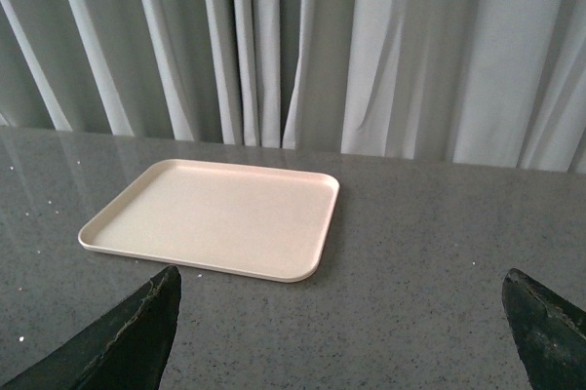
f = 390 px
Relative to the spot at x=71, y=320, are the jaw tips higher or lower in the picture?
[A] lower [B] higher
[B] higher
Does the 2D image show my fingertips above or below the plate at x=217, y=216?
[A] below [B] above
[A] below
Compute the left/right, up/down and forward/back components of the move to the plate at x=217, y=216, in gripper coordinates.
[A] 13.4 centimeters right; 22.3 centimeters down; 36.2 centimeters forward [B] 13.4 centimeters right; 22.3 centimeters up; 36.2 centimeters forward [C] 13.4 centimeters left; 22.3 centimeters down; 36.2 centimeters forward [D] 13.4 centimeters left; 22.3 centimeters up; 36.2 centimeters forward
[C] 13.4 centimeters left; 22.3 centimeters down; 36.2 centimeters forward
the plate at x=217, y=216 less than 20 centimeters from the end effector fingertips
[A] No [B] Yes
[A] No
